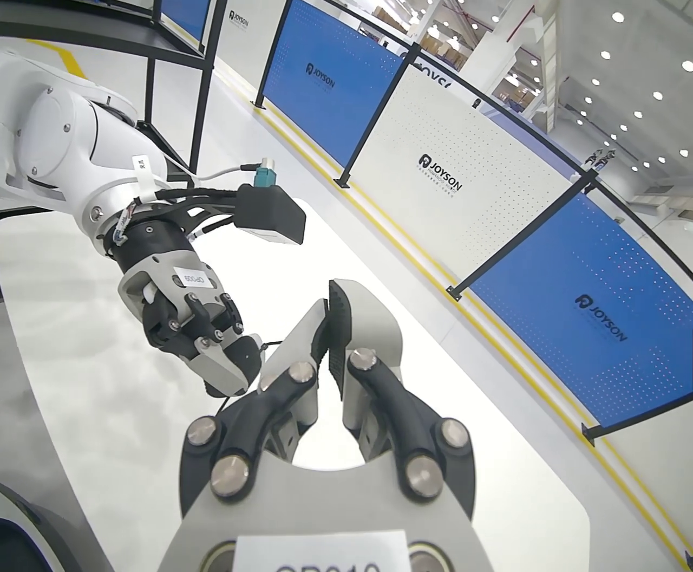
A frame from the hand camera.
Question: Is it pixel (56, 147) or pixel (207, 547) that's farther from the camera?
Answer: Of the two, pixel (56, 147) and pixel (207, 547), the farther is pixel (56, 147).

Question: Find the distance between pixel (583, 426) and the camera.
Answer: By my estimate, pixel (583, 426) is 1.77 m from the camera.

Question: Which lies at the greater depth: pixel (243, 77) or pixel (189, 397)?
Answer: Of pixel (243, 77) and pixel (189, 397), the one farther from the camera is pixel (243, 77).

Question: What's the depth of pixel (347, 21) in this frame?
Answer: The estimated depth of pixel (347, 21) from the camera is 1.67 m.

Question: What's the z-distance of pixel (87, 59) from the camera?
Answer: Along the camera's viewing axis, pixel (87, 59) is 1.53 m out.

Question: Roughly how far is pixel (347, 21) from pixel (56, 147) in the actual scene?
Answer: As the crow flies, pixel (347, 21) to pixel (56, 147) is 2.21 m.

